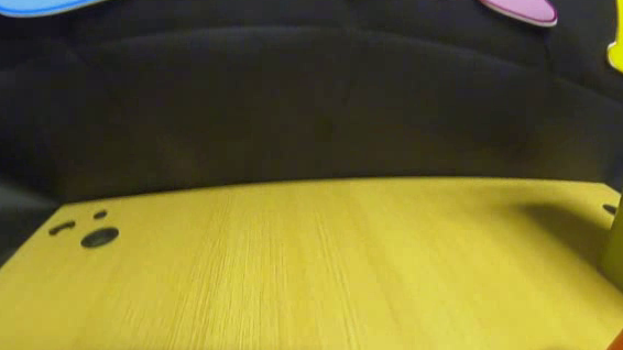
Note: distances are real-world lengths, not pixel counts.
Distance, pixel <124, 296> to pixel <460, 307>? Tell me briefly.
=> The distance separating pixel <124, 296> and pixel <460, 307> is roughly 0.293 m.
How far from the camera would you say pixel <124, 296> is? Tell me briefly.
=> Pixel <124, 296> lies at roughly 0.259 m from the camera.
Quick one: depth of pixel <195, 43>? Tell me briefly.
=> The z-distance from the camera to pixel <195, 43> is 0.363 m.
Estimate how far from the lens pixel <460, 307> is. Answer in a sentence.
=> The estimated depth of pixel <460, 307> from the camera is 0.258 m.
